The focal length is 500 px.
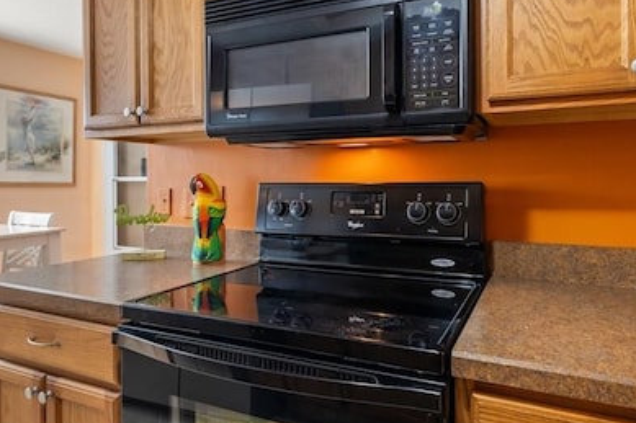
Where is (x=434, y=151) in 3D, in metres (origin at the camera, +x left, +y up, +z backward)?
(-0.36, 0.19, -1.52)

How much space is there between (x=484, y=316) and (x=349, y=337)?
309mm

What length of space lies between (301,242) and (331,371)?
0.73 meters

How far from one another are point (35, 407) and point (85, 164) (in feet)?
13.9

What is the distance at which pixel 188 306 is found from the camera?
1160 millimetres

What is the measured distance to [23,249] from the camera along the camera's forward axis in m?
3.18

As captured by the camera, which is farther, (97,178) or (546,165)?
(97,178)

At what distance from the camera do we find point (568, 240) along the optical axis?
53.2 inches

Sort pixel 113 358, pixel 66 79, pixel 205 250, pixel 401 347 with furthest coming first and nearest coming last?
pixel 66 79 → pixel 205 250 → pixel 113 358 → pixel 401 347

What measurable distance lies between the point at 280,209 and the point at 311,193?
0.12 meters

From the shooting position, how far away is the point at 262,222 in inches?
66.2

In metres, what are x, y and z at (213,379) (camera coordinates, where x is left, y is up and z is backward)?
(0.21, -0.35, -1.06)

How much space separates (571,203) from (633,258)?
0.67 ft

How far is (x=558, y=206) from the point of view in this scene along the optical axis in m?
1.36

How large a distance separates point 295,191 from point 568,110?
84 cm

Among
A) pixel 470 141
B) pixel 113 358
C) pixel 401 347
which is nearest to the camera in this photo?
pixel 401 347

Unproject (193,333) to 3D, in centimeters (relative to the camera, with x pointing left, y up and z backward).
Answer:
(26, -26, -110)

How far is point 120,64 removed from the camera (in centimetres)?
171

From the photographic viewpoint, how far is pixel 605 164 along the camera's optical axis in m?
1.31

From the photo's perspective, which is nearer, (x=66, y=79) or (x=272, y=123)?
(x=272, y=123)

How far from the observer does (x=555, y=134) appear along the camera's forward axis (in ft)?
4.45

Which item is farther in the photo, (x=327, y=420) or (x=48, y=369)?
(x=48, y=369)

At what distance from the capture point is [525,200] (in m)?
1.40
